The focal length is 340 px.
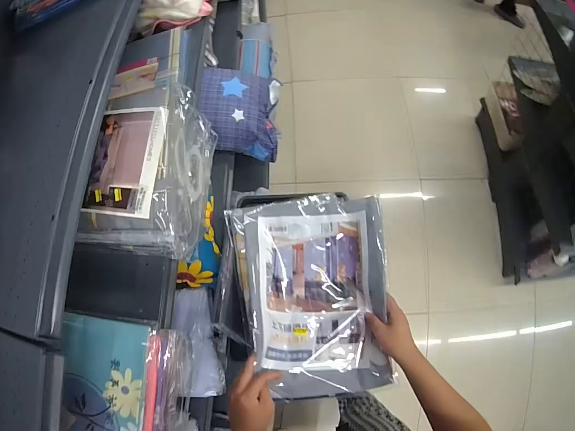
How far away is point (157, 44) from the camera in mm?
824

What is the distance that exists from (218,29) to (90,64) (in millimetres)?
996

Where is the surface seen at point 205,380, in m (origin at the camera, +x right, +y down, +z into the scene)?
(-0.198, 0.447, 0.823)

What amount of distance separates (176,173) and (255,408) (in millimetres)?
416

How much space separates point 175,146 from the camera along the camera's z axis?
58.7 centimetres

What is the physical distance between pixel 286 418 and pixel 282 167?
1.15 meters

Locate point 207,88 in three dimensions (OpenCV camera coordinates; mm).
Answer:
(-229, -383, 958)

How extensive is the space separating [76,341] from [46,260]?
0.29 m

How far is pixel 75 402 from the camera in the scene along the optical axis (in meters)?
0.48

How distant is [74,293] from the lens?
771 mm

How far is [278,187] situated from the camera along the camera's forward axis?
5.303ft

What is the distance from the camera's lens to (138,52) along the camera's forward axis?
32.81 inches

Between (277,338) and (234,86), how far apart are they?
0.76 m

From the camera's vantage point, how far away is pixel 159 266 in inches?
26.57

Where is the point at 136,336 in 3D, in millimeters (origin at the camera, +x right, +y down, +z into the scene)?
(-249, 213, 518)

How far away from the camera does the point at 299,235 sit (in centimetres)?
63.1

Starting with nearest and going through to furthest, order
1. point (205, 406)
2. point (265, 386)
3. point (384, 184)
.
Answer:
point (265, 386), point (205, 406), point (384, 184)

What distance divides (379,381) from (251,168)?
3.555 ft

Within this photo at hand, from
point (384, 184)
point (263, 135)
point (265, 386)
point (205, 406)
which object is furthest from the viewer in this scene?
point (384, 184)

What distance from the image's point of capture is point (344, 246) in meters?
0.62

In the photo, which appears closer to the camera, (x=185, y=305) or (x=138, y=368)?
(x=138, y=368)

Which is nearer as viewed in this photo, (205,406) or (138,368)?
(138,368)

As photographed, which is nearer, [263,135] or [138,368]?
[138,368]
